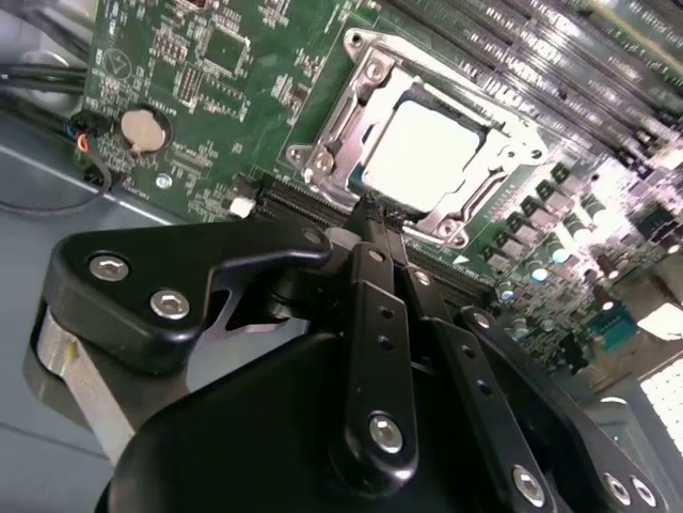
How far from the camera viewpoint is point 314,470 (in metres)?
0.060

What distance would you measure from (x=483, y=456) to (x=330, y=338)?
3.6 cm

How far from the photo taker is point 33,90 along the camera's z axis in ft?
0.666

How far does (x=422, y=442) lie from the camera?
7.3 cm

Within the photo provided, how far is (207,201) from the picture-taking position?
21.7 cm

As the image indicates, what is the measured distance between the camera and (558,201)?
197 millimetres

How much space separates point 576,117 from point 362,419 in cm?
17.2

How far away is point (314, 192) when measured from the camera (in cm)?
20.9

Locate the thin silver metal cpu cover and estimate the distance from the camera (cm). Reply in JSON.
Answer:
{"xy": [352, 112], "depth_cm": 18.0}

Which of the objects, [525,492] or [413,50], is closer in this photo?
[525,492]

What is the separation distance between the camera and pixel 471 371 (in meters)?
0.085

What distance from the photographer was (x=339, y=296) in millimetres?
107

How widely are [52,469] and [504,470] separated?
0.125 meters

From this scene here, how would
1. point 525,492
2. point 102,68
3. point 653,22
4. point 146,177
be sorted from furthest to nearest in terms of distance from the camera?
point 146,177, point 102,68, point 653,22, point 525,492

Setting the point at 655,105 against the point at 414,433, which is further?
the point at 655,105

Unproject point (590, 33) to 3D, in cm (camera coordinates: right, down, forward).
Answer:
(9.5, -8.4, 15.9)

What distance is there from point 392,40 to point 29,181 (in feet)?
0.570

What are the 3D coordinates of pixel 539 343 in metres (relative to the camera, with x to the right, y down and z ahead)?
(0.124, 0.055, 0.261)
